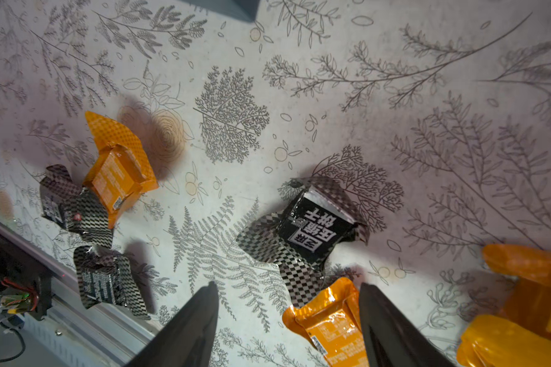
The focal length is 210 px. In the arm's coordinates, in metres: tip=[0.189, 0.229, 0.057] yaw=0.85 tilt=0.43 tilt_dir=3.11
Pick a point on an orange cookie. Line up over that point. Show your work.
Orange cookie: at (331, 324)
Spot straight below the gripper: (303, 262)
Offset right in the picture ≈ 0.018 m
Offset up in the picture ≈ -0.034 m
Picture right, in the arm's axes = (cos(yaw), sin(yaw)) = (cos(0.85), sin(0.85)) = (0.660, 0.751)
Picture up, in the arm's axes = (-sin(yaw), cos(yaw)) = (-0.751, 0.660)
Move = offset right × picture right + offset up × picture up = 0.018 × (0.660, 0.751) + (-0.034) × (-0.751, 0.660) = (0.037, -0.009) m
New position = tip + move = (0.189, 0.229) + (0.037, -0.009) = (0.226, 0.220) m
Distance to move = √(0.037² + (-0.009)²) = 0.038 m
Already lined up (within 0.02 m)? 0.038 ≥ 0.02, so no
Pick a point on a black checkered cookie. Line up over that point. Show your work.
Black checkered cookie: at (314, 231)
Spot straight below the gripper: (303, 262)
Offset right in the picture ≈ 0.008 m
Offset up in the picture ≈ 0.021 m
Picture right, in the arm's axes = (cos(yaw), sin(yaw)) = (cos(0.85), sin(0.85)) = (0.660, 0.751)
Picture up, in the arm's axes = (-sin(yaw), cos(yaw)) = (-0.751, 0.660)
Move = offset right × picture right + offset up × picture up = 0.008 × (0.660, 0.751) + 0.021 × (-0.751, 0.660) = (-0.010, 0.020) m
New position = tip + move = (0.189, 0.229) + (-0.010, 0.020) = (0.179, 0.249) m
Distance to move = √((-0.010)² + 0.020²) = 0.022 m
Already lined up (within 0.02 m)? 0.022 ≥ 0.02, so no
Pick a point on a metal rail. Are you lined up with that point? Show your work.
Metal rail: at (71, 320)
Spot straight below the gripper: (303, 262)
Offset right in the picture ≈ -0.295 m
Offset up in the picture ≈ -0.133 m
Picture right, in the arm's axes = (cos(yaw), sin(yaw)) = (cos(0.85), sin(0.85)) = (0.660, 0.751)
Picture up, in the arm's axes = (-sin(yaw), cos(yaw)) = (-0.751, 0.660)
Move = offset right × picture right + offset up × picture up = -0.295 × (0.660, 0.751) + (-0.133) × (-0.751, 0.660) = (-0.095, -0.309) m
New position = tip + move = (0.189, 0.229) + (-0.095, -0.309) = (0.094, -0.080) m
Distance to move = √((-0.095)² + (-0.309)²) = 0.323 m
Lined up (within 0.02 m)? 0.323 ≥ 0.02, so no
